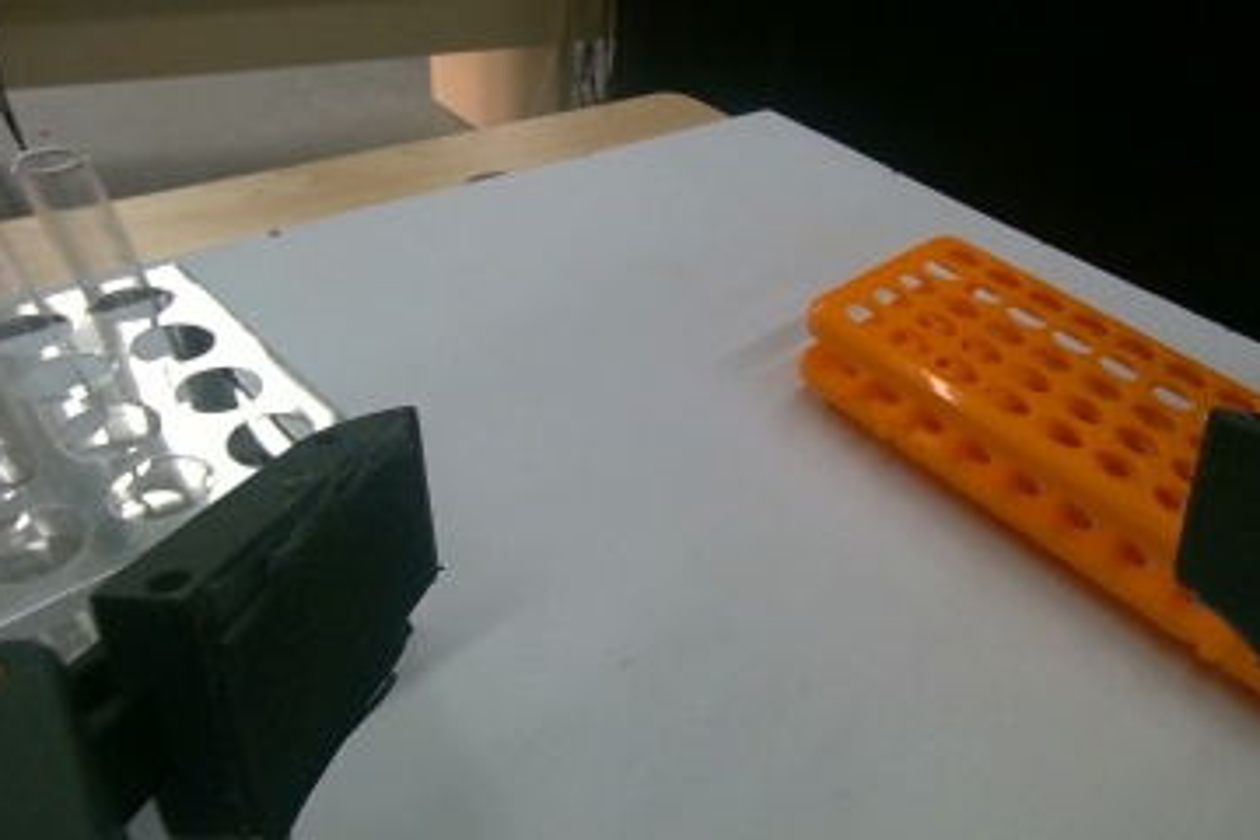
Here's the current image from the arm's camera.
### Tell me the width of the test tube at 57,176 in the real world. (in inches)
0.6in

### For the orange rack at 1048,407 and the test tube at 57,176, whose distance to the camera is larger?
the orange rack

